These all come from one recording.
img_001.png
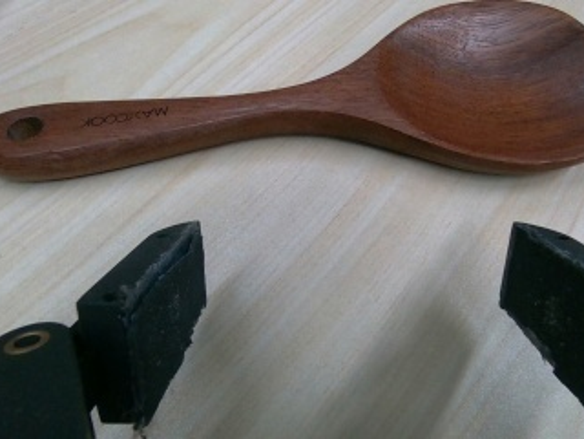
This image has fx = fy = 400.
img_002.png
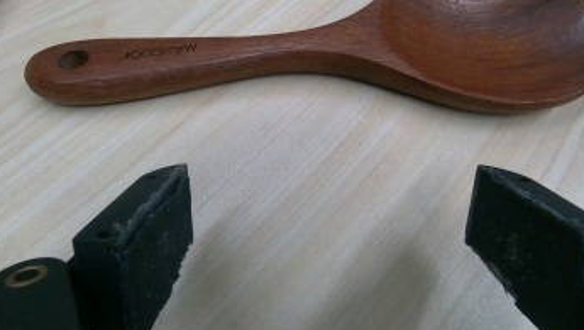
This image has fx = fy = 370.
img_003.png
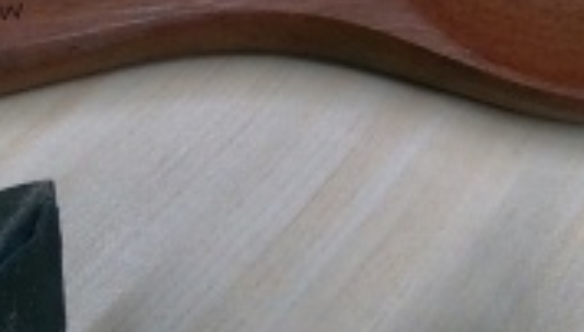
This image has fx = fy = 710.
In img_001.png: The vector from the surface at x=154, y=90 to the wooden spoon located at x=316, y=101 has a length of sixty-one millimetres.
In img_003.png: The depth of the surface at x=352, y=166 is one hundred thirty-one millimetres.
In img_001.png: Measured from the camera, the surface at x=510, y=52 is one hundred forty-four millimetres away.
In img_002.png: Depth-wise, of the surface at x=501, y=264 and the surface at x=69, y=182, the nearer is the surface at x=501, y=264.
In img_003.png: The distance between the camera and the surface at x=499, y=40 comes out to one hundred thirty-four millimetres.
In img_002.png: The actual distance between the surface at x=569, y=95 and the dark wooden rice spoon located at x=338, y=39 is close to eighty-four millimetres.
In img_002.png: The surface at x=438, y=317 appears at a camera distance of one hundred six millimetres.
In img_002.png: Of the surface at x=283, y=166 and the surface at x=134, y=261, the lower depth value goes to the surface at x=134, y=261.
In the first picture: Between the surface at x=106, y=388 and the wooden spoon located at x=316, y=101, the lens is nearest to the surface at x=106, y=388.
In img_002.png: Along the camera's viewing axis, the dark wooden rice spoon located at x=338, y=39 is one hundred thirty-three millimetres out.
